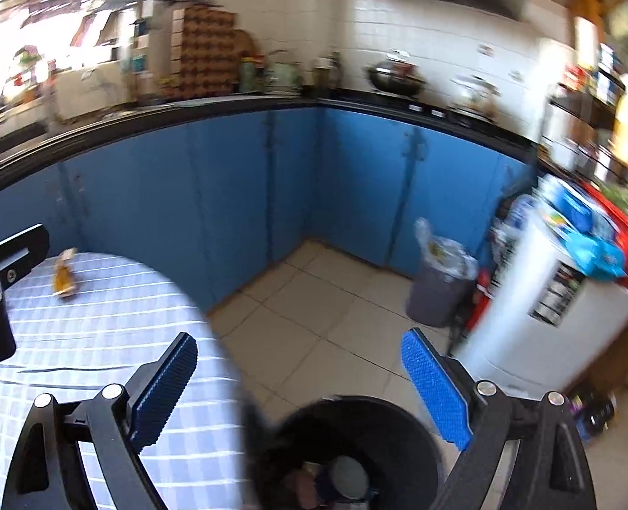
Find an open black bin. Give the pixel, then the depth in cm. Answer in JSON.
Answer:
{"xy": [390, 415], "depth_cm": 30.1}

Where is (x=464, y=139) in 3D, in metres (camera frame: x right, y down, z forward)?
(0.608, -0.460, 0.928)

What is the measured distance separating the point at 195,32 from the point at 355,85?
103.4cm

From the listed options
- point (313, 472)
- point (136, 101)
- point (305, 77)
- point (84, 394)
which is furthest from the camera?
point (305, 77)

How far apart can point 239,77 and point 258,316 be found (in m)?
1.269

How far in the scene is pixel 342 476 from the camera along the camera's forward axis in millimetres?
344

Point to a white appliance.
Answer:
(539,311)

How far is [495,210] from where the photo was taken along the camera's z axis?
92.8 centimetres

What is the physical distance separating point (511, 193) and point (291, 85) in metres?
1.167

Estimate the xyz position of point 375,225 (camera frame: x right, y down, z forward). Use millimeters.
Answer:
(297, -143, 1321)

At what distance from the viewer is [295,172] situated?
120.8cm

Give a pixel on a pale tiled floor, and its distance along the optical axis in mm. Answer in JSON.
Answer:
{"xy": [299, 311], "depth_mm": 1155}

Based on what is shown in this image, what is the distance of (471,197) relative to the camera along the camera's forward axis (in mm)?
1020

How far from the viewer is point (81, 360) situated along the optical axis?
0.705 ft

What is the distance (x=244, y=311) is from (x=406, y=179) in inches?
35.08

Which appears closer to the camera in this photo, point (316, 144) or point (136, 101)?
point (136, 101)

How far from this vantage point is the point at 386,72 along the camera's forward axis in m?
1.102

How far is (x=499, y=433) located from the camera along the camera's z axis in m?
0.050

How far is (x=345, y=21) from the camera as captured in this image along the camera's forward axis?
130.2 cm

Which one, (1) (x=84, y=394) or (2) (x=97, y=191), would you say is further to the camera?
(2) (x=97, y=191)
